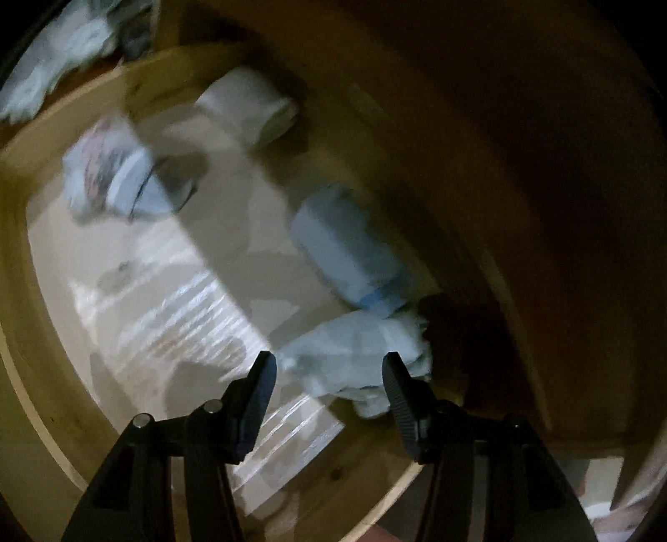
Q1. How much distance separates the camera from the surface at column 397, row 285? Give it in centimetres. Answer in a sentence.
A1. Seen from the camera, the surface at column 397, row 285 lies at a depth of 16.5 centimetres.

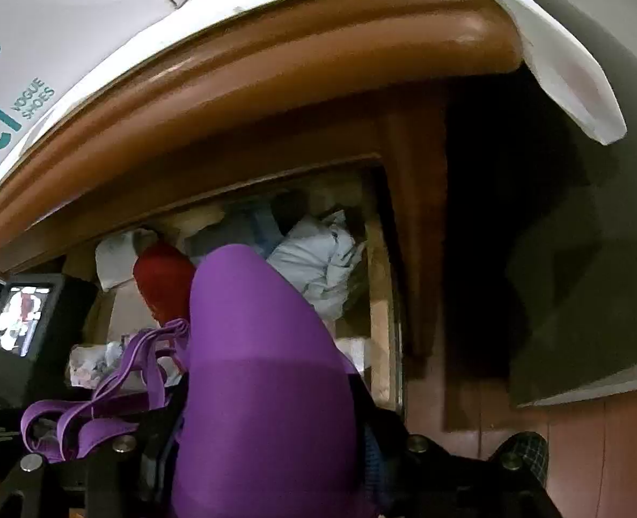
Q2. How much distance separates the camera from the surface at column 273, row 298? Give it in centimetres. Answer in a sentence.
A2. Seen from the camera, the surface at column 273, row 298 lies at a depth of 9.7 centimetres.

